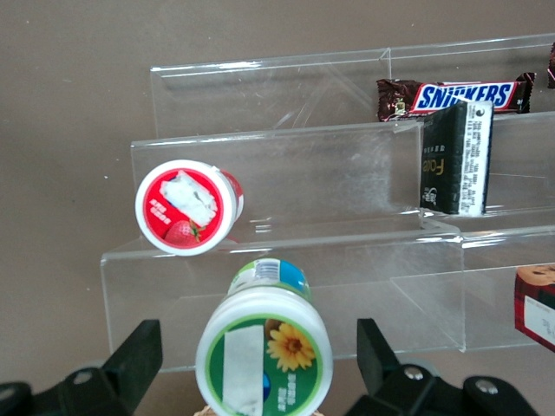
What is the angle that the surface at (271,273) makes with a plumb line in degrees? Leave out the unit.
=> 0
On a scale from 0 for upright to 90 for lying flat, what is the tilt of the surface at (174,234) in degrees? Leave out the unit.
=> 88
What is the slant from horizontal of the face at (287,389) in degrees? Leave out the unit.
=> 2
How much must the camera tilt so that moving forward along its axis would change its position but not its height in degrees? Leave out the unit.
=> 86
